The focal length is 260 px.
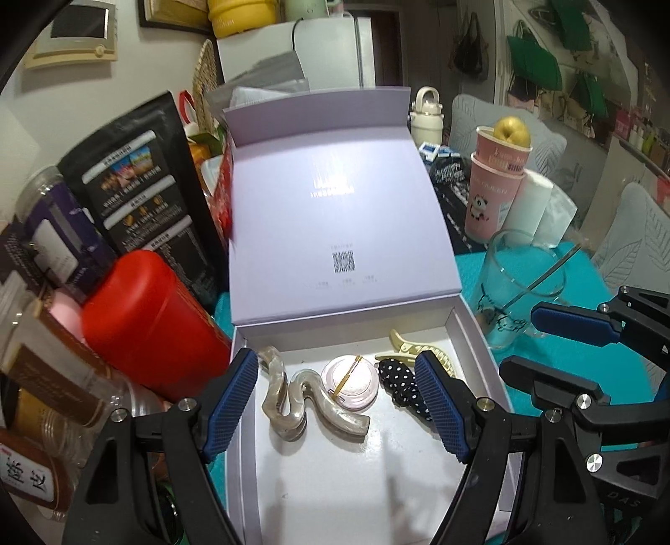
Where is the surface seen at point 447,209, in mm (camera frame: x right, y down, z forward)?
(215, -139, 438)

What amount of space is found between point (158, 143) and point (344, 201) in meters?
0.202

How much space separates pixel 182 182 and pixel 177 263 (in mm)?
86

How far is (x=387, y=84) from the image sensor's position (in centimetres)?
271.8

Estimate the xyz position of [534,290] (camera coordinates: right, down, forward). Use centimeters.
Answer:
(20.2, 0.7, 20.0)

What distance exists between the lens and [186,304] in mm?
185

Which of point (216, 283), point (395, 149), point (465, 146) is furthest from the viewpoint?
point (465, 146)

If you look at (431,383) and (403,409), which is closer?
(431,383)

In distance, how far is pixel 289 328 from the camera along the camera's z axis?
0.234 metres

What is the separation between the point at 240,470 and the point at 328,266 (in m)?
0.196

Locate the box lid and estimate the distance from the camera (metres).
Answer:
[335, 218], 0.247 metres

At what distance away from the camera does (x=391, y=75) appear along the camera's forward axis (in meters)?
2.620

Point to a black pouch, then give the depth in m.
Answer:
(143,193), 0.189 m

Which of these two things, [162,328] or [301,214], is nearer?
[162,328]

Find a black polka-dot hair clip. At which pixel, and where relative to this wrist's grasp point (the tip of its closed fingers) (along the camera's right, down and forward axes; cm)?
(402, 388), offset (6.1, 5.7, 7.8)

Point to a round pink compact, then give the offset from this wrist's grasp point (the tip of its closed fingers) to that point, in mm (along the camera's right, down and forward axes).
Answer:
(352, 384), offset (18, 59, 96)

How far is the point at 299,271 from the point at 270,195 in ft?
0.302

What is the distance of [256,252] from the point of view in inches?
9.46

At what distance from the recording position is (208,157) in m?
0.396

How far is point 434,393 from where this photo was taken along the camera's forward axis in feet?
0.299

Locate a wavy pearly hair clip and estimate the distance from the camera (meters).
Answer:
(302, 398), 0.196 meters

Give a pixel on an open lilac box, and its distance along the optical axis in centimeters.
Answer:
(241,461), 16.3 centimeters

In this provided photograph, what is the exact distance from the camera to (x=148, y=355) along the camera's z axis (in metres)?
0.150
